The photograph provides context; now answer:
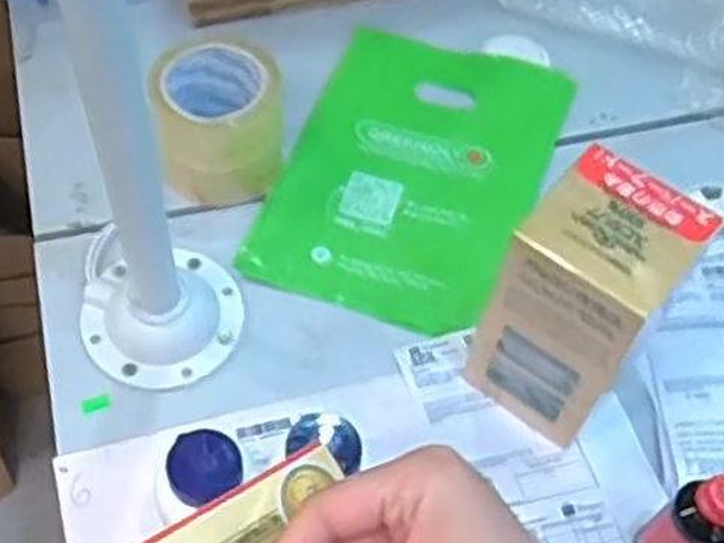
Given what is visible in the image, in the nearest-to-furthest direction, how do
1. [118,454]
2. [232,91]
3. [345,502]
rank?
[345,502] → [118,454] → [232,91]

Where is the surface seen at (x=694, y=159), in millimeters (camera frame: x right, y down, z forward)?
(285, -96, 920)

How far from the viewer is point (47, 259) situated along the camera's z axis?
814 mm

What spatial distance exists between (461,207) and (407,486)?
1.856ft

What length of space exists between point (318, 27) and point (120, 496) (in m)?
0.52

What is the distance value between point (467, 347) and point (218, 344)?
0.19 meters

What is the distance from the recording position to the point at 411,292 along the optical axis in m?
0.81

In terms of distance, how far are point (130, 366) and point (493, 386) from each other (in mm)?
270

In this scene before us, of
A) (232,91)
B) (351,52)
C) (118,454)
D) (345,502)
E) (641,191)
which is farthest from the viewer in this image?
(351,52)

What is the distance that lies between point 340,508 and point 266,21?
758mm

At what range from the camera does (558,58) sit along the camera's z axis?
37.73 inches

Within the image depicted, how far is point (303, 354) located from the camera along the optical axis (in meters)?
0.78

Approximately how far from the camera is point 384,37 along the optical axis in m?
0.98

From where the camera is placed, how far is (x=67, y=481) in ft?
2.33

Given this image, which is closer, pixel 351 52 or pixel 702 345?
pixel 702 345

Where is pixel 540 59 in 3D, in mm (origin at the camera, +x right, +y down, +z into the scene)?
(160, -192, 959)

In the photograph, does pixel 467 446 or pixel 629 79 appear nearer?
pixel 467 446

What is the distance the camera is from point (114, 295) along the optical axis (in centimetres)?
78.6

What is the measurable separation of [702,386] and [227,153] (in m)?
0.40

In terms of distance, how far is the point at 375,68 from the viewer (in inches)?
37.55

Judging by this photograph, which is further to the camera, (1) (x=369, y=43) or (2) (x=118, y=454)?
(1) (x=369, y=43)

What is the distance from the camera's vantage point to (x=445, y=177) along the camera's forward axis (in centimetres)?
88.0

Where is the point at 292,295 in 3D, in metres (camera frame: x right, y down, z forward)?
(-0.055, 0.019, 0.805)
